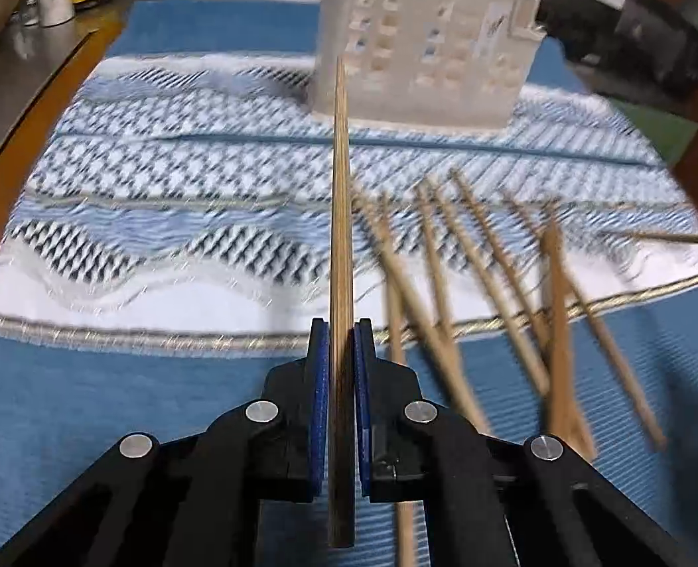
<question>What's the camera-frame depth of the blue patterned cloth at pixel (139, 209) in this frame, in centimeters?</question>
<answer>23.4 cm</answer>
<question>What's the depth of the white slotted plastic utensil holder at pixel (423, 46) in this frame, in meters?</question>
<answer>0.270 m</answer>
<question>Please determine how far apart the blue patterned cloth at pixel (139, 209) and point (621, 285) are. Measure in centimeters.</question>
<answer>35.5 cm</answer>
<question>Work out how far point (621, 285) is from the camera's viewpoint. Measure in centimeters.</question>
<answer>27.3 cm</answer>
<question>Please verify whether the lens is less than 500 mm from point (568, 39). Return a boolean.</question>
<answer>false</answer>
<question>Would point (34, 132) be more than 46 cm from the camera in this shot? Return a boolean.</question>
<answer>false</answer>
